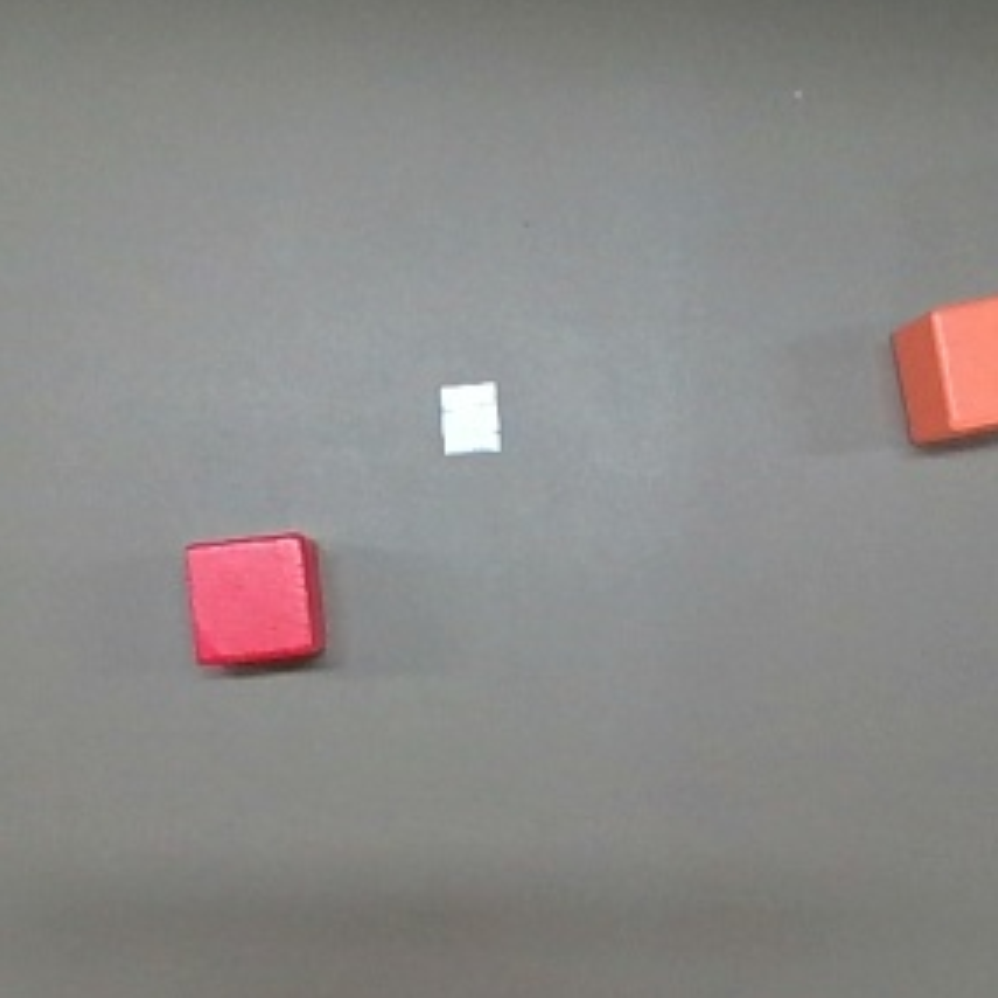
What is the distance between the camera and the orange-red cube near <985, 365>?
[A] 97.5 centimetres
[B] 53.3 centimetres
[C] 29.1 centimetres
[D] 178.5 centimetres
B

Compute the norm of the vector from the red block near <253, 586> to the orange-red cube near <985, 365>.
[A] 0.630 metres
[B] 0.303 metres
B

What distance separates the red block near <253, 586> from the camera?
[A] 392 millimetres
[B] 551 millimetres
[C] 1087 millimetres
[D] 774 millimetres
B

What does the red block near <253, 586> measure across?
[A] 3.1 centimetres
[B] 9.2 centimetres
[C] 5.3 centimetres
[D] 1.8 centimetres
C

